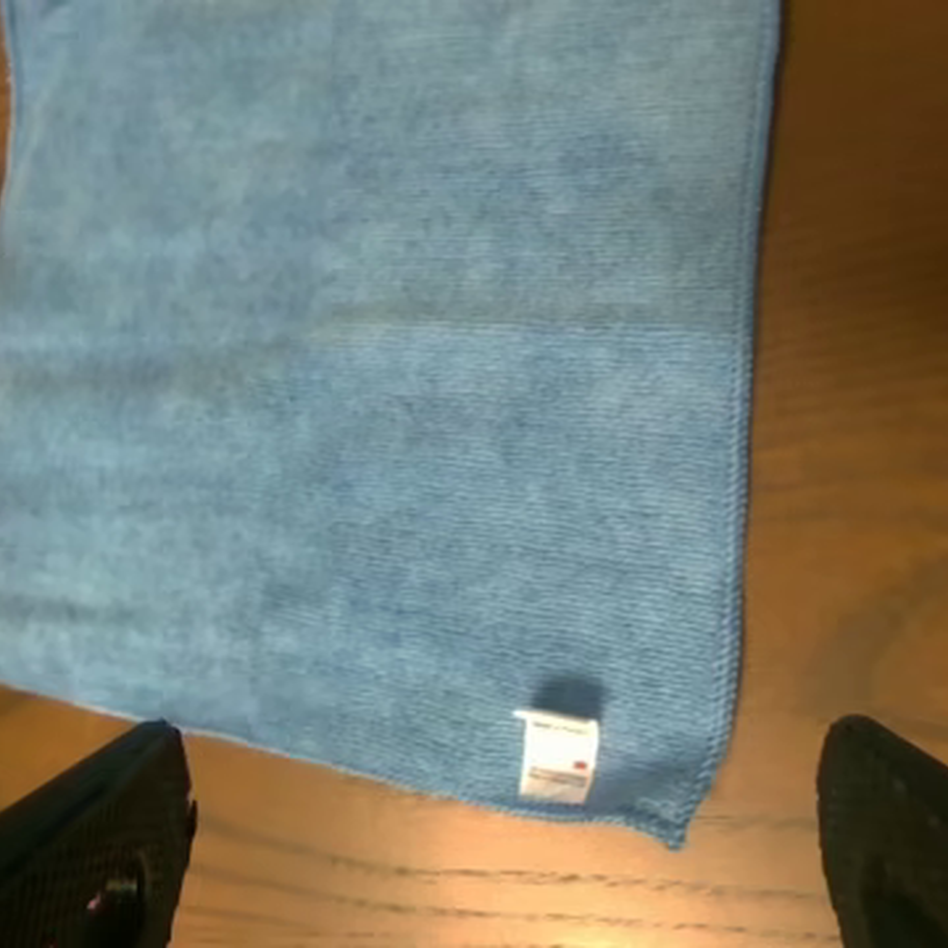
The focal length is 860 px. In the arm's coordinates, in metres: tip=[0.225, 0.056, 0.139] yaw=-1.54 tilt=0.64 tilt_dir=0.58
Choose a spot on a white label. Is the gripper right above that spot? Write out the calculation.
White label: at (562, 738)
Where the gripper would land: (692, 651)
Error right in the image ≈ -0.037 m
Error up in the image ≈ -0.027 m
Image right, in the arm's axes = (cos(yaw), sin(yaw)) = (cos(-1.54), sin(-1.54)) = (0.031, -1.000)
Image up, in the arm's axes = (-sin(yaw), cos(yaw)) = (1.000, 0.031)
Move = error right × image right + error up × image up = -0.037 × (0.031, -1.000) + (-0.027) × (1.000, 0.031) = (-0.028, 0.036) m
Goal = tip + move = (0.225, 0.056) + (-0.028, 0.036) = (0.197, 0.092) m
Distance to move = √((-0.028)² + 0.036²) = 0.046 m
Lined up (within 0.02 m)? 0.046 ≥ 0.02, so no
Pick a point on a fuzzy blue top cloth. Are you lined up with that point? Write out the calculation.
Fuzzy blue top cloth: at (351, 512)
Where the gripper would land: (692, 651)
Error right in the image ≈ -0.108 m
Error up in the image ≈ 0.039 m
Image right, in the arm's axes = (cos(yaw), sin(yaw)) = (cos(-1.54), sin(-1.54)) = (0.031, -1.000)
Image up, in the arm's axes = (-sin(yaw), cos(yaw)) = (1.000, 0.031)
Move = error right × image right + error up × image up = -0.108 × (0.031, -1.000) + 0.039 × (1.000, 0.031) = (0.036, 0.109) m
Goal = tip + move = (0.225, 0.056) + (0.036, 0.109) = (0.261, 0.165) m
Distance to move = √(0.036² + 0.109²) = 0.115 m
Lined up (within 0.02 m)? 0.115 ≥ 0.02, so no
